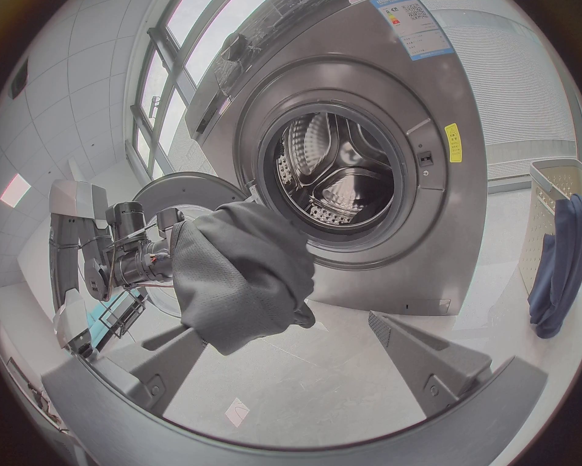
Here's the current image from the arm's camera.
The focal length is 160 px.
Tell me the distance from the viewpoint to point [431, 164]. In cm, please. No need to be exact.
17 cm
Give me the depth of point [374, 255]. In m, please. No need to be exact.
0.34 m
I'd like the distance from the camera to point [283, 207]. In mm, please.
426 mm
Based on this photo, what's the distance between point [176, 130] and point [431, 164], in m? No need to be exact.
2.43 m
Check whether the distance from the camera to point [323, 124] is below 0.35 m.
no
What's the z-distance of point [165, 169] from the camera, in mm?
2099 mm
